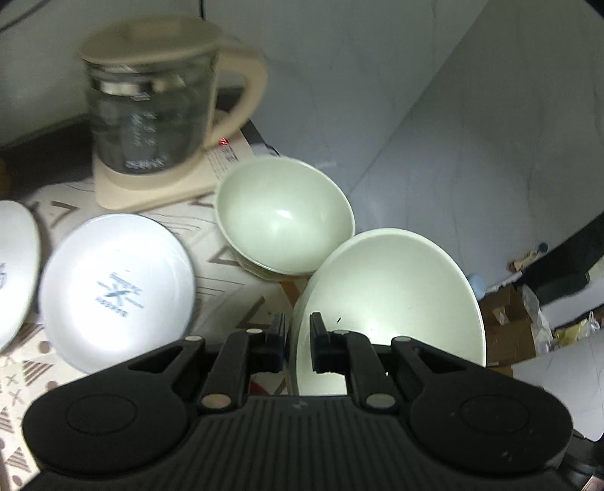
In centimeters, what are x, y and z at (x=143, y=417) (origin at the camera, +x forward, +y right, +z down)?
(4.8, -3.4, 3.7)

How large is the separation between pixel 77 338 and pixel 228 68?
0.32 m

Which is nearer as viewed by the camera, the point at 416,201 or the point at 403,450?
the point at 403,450

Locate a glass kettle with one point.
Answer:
(151, 113)

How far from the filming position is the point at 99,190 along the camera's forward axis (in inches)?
10.61

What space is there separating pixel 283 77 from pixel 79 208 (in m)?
0.40

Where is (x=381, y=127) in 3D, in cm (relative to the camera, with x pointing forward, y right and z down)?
(75.8, 24.8, -36.7)

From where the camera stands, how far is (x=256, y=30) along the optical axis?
32.7cm

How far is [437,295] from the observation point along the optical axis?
183 mm

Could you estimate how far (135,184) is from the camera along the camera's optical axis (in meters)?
0.28

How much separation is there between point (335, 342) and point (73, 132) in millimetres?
436

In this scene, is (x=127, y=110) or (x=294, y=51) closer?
(x=127, y=110)

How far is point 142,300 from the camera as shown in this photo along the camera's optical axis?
25.3 centimetres

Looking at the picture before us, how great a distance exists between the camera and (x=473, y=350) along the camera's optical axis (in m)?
0.16

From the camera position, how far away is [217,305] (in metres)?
0.28

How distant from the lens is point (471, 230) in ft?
2.30

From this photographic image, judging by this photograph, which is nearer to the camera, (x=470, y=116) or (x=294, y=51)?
(x=294, y=51)

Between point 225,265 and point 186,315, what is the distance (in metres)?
0.08
